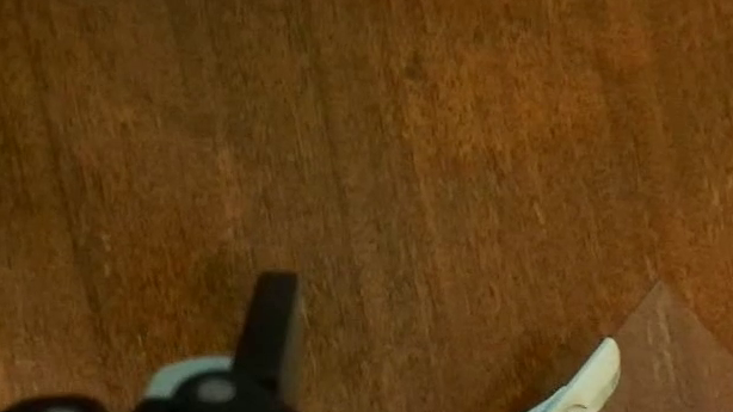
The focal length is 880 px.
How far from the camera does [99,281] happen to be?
36.8 cm

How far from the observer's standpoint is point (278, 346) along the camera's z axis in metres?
0.130

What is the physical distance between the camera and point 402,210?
1.315 ft

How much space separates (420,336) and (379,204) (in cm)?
6.3

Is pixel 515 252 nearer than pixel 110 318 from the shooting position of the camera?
No

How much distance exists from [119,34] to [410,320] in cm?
17.9

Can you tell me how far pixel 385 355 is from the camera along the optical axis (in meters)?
0.393

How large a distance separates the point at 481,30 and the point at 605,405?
0.188m

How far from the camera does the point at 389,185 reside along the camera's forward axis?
0.400 metres

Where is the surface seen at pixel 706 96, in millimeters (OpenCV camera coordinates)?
(171, -55, 442)

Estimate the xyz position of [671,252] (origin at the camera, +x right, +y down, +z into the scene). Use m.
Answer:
(0.150, 0.023, 0.431)

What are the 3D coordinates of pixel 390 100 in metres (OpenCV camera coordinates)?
(0.011, -0.048, 0.404)

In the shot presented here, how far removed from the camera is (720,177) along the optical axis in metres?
0.440

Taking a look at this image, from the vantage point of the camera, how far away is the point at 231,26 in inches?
15.34

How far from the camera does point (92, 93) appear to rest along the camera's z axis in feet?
1.224

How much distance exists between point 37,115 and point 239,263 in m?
0.105

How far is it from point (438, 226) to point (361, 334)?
0.202 ft

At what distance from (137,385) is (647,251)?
0.810 feet

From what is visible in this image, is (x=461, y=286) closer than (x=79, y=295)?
No

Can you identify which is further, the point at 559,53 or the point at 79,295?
the point at 559,53

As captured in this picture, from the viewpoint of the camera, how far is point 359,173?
397 millimetres
